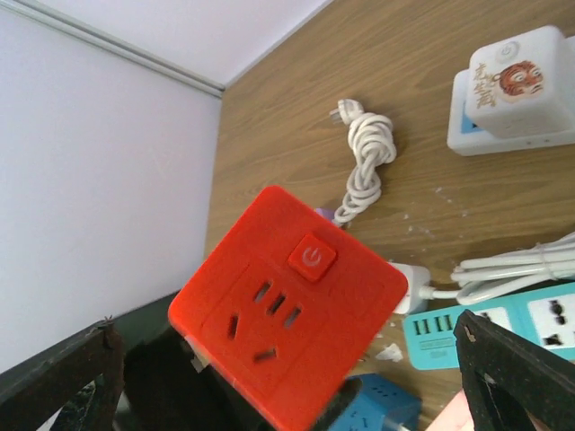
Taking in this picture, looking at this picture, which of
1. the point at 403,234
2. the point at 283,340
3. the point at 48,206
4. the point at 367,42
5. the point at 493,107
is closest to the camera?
the point at 283,340

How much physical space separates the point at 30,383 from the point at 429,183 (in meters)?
0.375

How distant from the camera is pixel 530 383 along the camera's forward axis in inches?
2.62

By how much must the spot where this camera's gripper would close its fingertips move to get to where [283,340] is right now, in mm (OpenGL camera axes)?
(-2, -5, -13)

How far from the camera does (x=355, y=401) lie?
13.08 inches

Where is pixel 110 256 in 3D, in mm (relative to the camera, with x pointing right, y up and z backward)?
(-366, -81, -715)

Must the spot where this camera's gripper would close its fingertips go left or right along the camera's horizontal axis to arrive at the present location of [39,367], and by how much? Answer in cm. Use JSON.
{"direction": "left", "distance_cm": 4.9}

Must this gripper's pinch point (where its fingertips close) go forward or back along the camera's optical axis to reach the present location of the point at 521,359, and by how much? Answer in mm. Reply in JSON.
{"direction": "back", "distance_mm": 26}

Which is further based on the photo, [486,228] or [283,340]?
[486,228]

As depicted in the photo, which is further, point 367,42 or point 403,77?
point 367,42

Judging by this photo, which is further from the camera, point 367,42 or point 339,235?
point 367,42

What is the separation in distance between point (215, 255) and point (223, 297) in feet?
0.048

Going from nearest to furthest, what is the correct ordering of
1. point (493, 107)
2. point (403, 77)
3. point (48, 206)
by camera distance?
point (493, 107) < point (403, 77) < point (48, 206)

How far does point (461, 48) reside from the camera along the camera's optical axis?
37.2 cm

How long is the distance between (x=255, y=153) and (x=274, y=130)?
0.065m

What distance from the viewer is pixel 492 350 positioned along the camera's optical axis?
78mm

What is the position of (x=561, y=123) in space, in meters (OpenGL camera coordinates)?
(0.194, 0.067, -0.248)

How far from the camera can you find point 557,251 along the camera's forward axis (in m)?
0.244

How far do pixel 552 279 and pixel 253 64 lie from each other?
690 mm

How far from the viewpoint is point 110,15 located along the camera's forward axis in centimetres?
68.4

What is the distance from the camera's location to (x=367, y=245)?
1.396 feet

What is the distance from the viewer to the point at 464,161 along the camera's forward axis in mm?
348

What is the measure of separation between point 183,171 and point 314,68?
412mm

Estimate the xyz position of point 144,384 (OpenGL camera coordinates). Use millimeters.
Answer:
(-67, -77, -160)

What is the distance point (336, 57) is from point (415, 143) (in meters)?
0.227

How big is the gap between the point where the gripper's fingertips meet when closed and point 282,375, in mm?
18

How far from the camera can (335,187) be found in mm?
488
